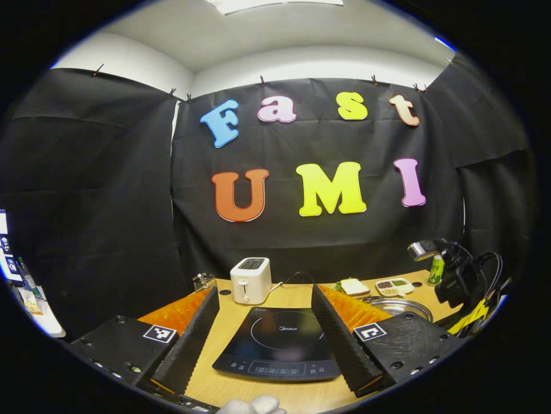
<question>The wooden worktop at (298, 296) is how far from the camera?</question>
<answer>Approx. 65.3 centimeters.</answer>
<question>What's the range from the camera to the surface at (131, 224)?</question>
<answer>Approx. 65.7 centimeters.</answer>
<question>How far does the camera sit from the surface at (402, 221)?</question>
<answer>Approx. 77.9 centimeters.</answer>
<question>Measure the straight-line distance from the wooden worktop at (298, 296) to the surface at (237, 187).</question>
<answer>Approx. 65.2 centimeters.</answer>
